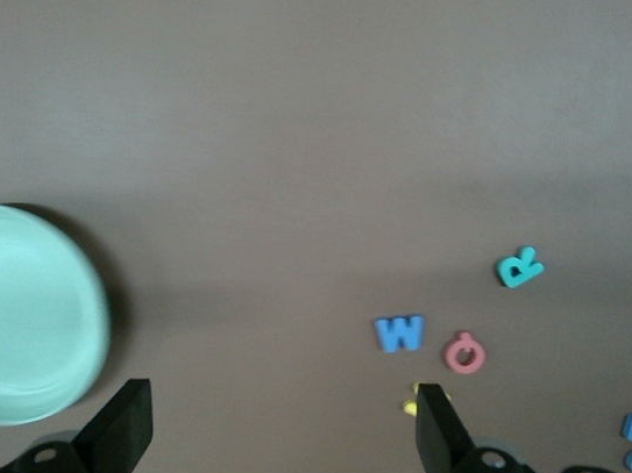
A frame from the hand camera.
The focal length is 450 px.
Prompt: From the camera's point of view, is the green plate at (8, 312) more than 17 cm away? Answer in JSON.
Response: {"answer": true}

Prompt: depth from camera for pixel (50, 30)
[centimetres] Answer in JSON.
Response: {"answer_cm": 36.3}

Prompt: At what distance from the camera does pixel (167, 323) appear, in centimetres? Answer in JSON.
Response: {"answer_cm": 40.3}

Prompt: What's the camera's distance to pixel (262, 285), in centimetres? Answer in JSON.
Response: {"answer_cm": 39.6}

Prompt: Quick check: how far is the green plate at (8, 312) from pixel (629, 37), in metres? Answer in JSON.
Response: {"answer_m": 0.573}

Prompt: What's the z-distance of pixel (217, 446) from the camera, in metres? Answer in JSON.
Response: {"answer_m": 0.422}

